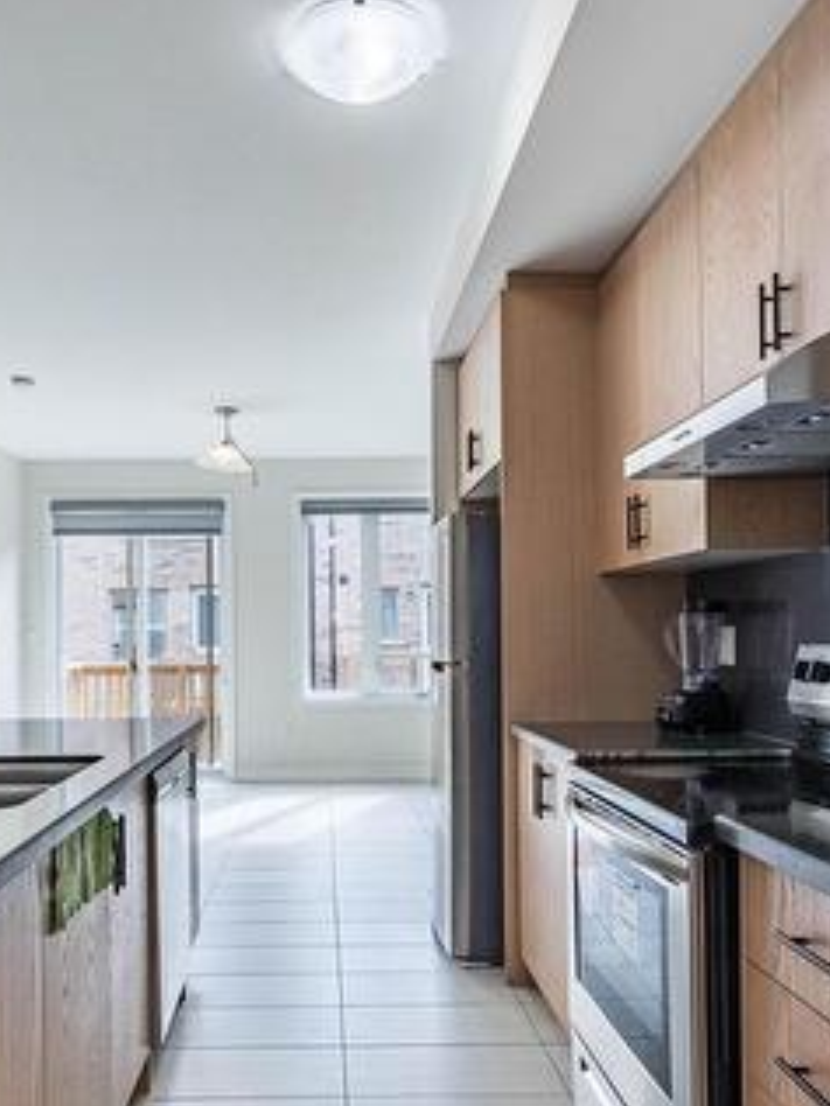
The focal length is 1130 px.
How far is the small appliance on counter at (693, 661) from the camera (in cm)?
320.7
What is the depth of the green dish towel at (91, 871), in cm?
204.1
